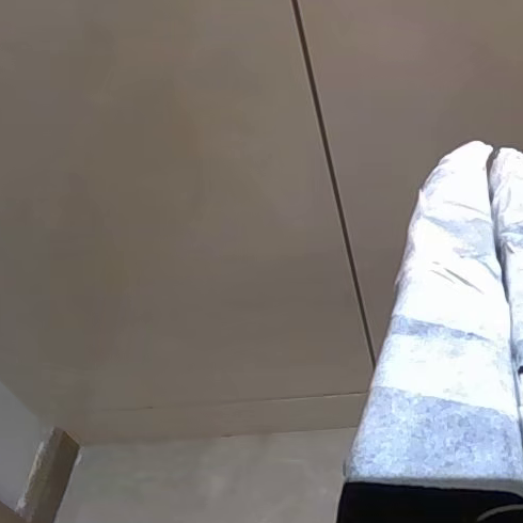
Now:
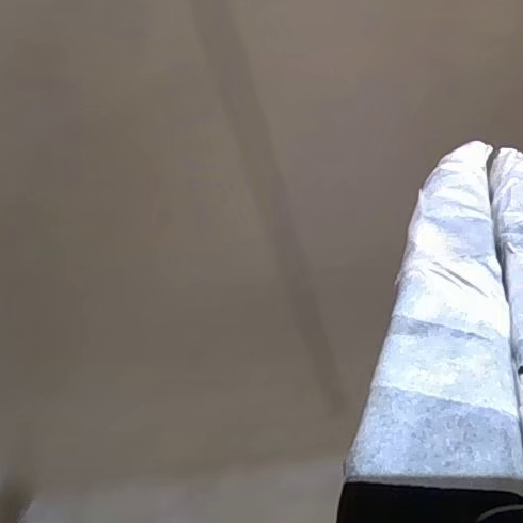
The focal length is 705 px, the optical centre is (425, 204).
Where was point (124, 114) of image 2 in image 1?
[201, 75]
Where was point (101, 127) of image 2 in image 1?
[179, 86]
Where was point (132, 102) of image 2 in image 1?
[210, 64]
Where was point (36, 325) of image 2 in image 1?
[102, 276]
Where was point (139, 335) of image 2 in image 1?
[196, 293]
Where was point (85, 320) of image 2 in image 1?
[148, 275]
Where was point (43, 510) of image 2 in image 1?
[91, 459]
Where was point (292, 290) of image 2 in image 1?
[345, 258]
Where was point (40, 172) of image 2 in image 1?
[118, 127]
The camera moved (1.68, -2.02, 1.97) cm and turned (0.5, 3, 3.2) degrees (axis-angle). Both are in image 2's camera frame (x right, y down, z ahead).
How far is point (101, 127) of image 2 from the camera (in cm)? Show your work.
Match in image 1: (179, 86)
Lens distortion: small
With the camera's turn undone = (179, 86) rotated by (-0.5, -3, -3.2) degrees = (131, 105)
Shift in x = 131 - 101 = 30 px
Pixels from centre = 131 - 425 = -294 px
Depth = (focal length · move right - pixels from centre · move ahead) / shift = (705 · 1.68 - (-294) · 1.97) / 30 = (1184.4 - (-579.18)) / 30 = 1763.58 / 30 = 58.8 cm
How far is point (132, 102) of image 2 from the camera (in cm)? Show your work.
Match in image 1: (210, 64)
Lens distortion: small
With the camera's turn undone = (210, 64) rotated by (-0.5, -3, -3.2) degrees = (162, 81)
Shift in x = 162 - 132 = 30 px
Pixels from centre = 162 - 425 = -263 px
Depth = (focal length · move right - pixels from centre · move ahead) / shift = (705 · 1.68 - (-263) · 1.97) / 30 = (1184.4 - (-518.11)) / 30 = 1702.51 / 30 = 56.8 cm
